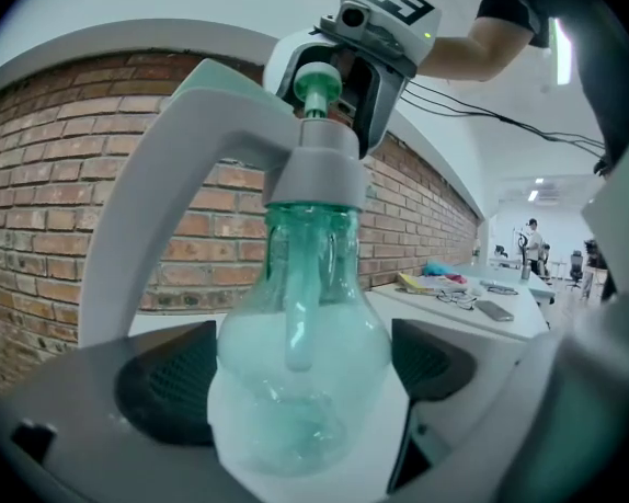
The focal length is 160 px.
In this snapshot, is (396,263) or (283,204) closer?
(283,204)

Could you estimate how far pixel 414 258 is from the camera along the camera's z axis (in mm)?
824

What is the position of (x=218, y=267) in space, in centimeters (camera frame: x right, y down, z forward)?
(-22.2, 4.0, 35.3)

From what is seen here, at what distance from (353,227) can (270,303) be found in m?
0.053

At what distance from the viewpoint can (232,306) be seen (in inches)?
14.86

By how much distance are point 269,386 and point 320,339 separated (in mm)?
31

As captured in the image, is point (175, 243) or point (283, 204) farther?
point (175, 243)

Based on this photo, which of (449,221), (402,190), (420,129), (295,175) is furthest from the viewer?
(449,221)

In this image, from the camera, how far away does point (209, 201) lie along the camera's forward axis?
327 millimetres

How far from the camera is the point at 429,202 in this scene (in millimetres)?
880

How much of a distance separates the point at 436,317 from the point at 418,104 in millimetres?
875

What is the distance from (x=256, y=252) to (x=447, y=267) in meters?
1.043

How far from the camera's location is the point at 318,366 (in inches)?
2.48

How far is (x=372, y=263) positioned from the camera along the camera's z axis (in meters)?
0.629

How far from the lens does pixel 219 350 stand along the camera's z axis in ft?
0.234

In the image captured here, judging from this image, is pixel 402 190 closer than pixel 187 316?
No

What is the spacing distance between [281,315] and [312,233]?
0.038 meters

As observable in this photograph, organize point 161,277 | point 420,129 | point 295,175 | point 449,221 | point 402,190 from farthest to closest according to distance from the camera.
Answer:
1. point 449,221
2. point 402,190
3. point 420,129
4. point 161,277
5. point 295,175

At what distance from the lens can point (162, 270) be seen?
287 mm

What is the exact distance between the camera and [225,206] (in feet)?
1.137

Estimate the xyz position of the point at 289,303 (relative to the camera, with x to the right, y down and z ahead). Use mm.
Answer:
(-11, 22, 69)

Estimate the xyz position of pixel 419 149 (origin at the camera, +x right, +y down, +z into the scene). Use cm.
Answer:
(53.0, -50.6, 66.9)
